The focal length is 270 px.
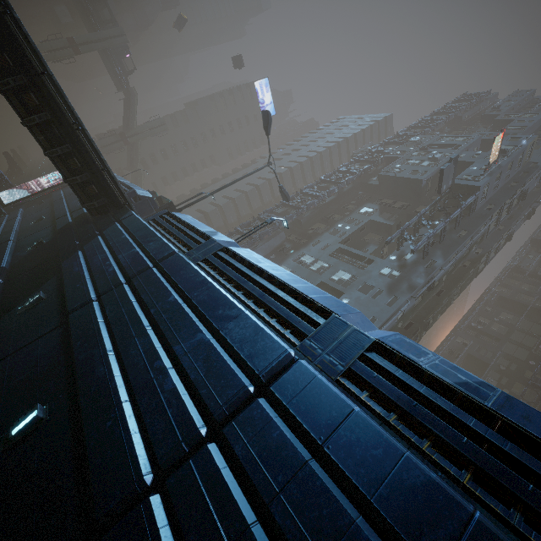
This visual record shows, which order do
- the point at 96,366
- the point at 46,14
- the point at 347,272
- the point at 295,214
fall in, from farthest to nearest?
the point at 46,14, the point at 295,214, the point at 347,272, the point at 96,366

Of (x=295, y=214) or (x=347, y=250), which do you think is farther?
(x=295, y=214)

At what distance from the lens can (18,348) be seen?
24.4 feet

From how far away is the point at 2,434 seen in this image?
5.34 meters

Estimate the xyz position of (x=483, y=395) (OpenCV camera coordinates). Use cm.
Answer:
(332, 194, 421)

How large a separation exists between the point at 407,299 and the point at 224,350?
71.2ft

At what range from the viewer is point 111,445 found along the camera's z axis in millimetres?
4363

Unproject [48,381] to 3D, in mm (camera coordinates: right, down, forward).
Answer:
(-5050, 2530, 6156)

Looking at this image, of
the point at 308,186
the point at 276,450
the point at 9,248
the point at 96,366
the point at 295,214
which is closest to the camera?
the point at 276,450

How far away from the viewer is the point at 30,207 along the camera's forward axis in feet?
73.5

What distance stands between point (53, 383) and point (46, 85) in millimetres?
12279

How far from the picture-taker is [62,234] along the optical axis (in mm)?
13734

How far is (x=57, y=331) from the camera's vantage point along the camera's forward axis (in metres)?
7.60

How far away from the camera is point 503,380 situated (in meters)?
38.7

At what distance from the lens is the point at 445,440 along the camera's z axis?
12.1 feet

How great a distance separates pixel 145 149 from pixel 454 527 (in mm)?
78870

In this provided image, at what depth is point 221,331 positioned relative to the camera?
5.70 meters

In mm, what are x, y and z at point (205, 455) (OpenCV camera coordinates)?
(-931, 2659, 3895)

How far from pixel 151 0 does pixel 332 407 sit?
328ft

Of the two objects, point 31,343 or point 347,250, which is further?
point 347,250

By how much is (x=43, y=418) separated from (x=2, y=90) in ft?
44.6

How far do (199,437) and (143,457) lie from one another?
35.7 inches

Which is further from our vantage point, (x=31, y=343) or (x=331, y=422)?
(x=31, y=343)
